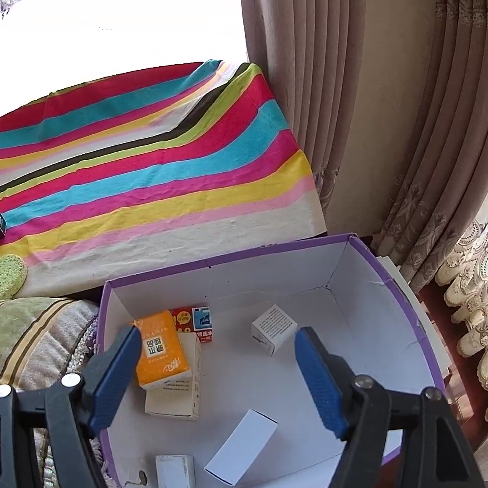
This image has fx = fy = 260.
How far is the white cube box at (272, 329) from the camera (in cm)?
30.9
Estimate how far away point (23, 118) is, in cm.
51.7
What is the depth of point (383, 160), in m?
0.71
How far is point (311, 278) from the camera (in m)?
0.34
